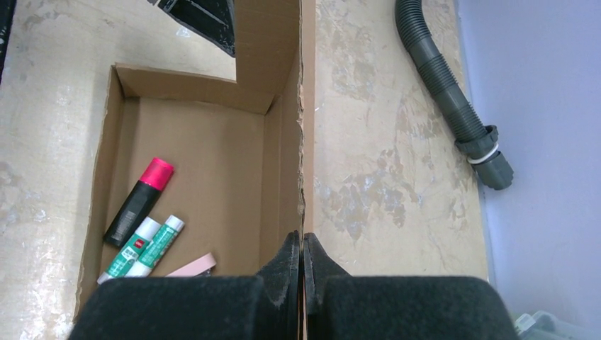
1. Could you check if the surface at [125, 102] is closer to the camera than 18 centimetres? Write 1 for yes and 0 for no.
0
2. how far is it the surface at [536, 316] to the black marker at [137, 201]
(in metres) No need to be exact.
0.53
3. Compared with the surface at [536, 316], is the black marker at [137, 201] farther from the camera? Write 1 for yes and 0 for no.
0
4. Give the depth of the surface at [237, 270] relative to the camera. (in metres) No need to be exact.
0.38
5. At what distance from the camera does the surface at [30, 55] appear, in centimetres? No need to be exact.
35
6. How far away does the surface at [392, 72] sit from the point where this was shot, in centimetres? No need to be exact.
54
